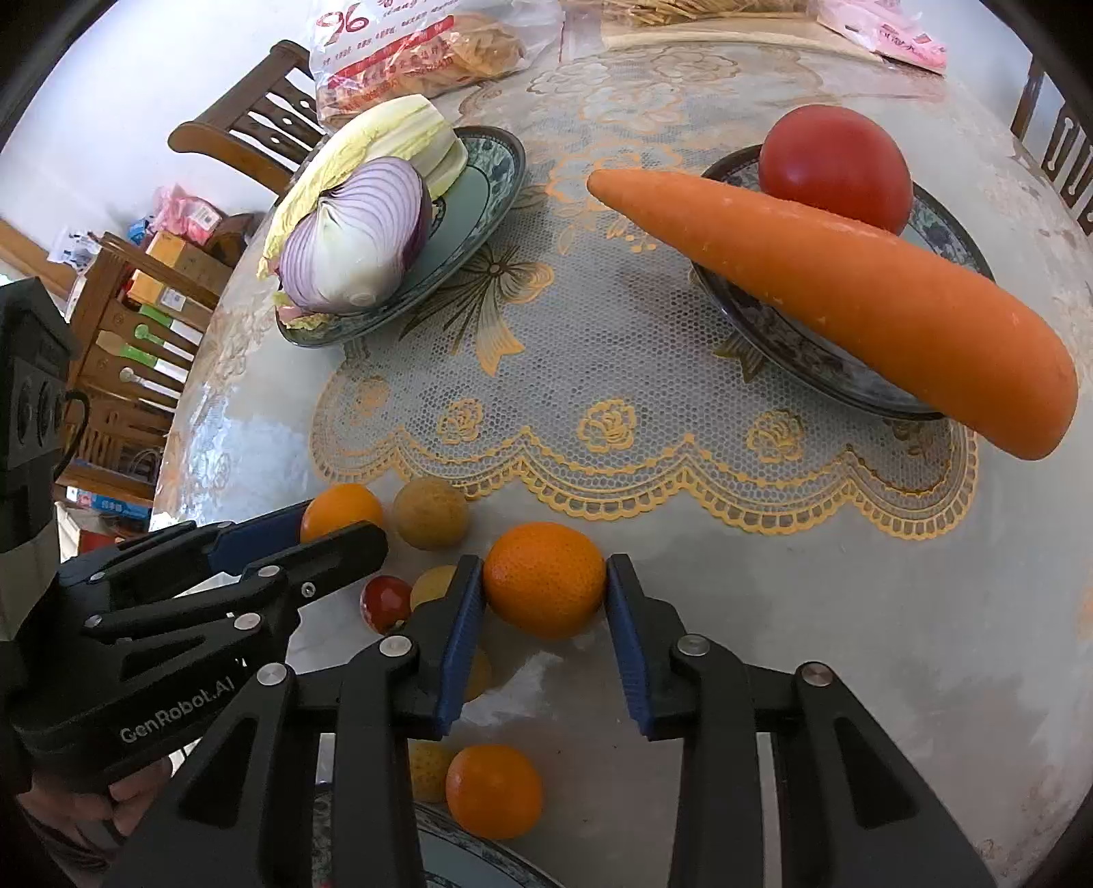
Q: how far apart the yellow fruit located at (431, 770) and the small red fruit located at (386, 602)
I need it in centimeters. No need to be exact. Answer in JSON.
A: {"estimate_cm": 6}
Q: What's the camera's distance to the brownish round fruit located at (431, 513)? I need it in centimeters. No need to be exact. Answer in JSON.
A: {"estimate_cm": 13}
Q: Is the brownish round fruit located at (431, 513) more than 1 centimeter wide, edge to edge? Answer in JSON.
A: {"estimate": true}
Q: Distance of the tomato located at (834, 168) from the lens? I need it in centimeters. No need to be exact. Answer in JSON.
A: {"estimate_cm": 9}
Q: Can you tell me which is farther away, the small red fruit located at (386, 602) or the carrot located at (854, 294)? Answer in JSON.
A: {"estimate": "small red fruit"}
